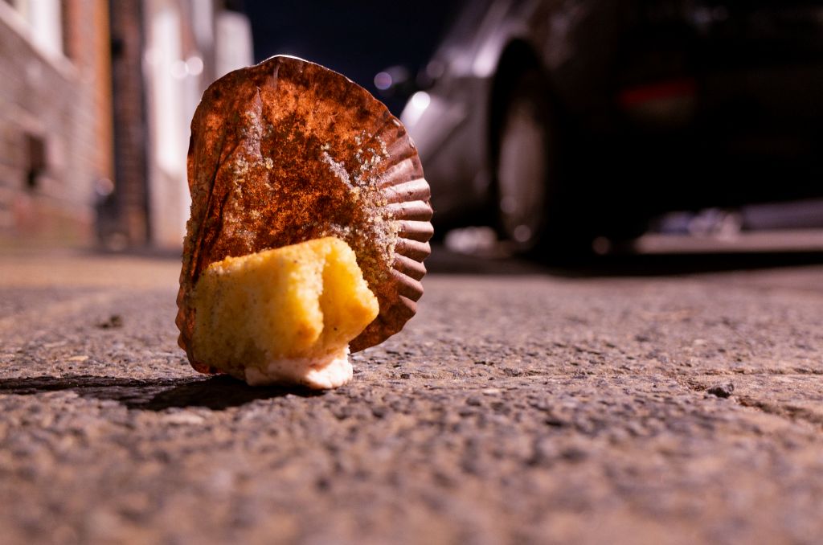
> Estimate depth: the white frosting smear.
~11.4 in
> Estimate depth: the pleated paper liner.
~12.4 in
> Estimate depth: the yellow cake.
~11.1 in
